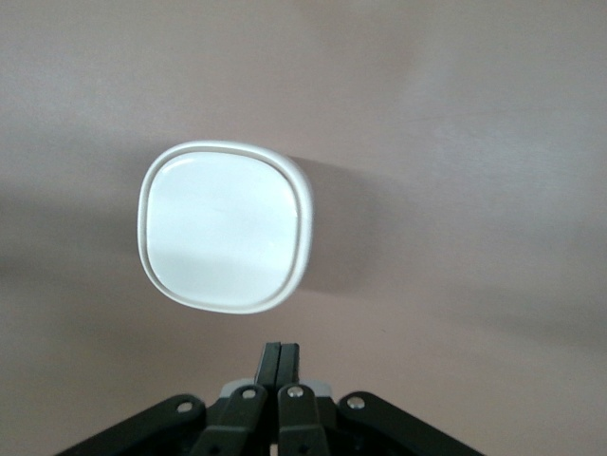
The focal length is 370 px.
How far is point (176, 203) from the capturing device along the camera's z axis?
0.275 metres

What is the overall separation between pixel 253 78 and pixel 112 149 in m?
0.179

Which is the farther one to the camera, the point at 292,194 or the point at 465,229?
the point at 465,229

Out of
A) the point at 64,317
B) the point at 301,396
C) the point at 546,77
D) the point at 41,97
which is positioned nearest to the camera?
the point at 301,396

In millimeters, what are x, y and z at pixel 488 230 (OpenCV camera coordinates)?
(197, 2, 395)

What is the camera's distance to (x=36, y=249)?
436 millimetres

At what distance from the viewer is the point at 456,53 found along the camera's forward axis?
1.200ft

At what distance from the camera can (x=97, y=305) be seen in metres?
0.444

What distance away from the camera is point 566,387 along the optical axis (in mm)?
421

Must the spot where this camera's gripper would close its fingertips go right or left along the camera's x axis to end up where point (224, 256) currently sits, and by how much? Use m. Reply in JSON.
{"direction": "left", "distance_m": 0.054}

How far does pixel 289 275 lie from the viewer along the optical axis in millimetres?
281

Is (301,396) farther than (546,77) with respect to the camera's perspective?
No

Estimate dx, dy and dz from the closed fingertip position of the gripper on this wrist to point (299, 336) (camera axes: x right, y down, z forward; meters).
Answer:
(0.000, 0.075, 0.278)

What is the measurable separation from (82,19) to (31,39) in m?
0.063

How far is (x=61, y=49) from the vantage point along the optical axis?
39.2 centimetres

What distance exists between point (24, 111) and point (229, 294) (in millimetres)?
340

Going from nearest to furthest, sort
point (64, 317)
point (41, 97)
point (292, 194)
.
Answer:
1. point (292, 194)
2. point (41, 97)
3. point (64, 317)

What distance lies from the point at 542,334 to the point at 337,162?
30.4 cm

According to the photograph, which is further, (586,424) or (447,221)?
(586,424)

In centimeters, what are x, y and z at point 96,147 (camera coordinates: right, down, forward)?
(-23.9, -9.1, 40.9)

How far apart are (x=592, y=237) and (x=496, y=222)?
10.3 centimetres

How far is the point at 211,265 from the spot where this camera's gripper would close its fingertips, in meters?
0.144

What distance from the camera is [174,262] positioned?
0.283 metres

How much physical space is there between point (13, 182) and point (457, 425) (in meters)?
0.601

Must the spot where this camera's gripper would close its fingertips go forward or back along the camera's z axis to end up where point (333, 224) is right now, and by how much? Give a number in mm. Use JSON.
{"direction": "forward", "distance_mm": 251}

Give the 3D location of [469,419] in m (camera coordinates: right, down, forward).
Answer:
(0.194, 0.230, 0.436)

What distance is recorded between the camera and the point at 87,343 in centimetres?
45.4
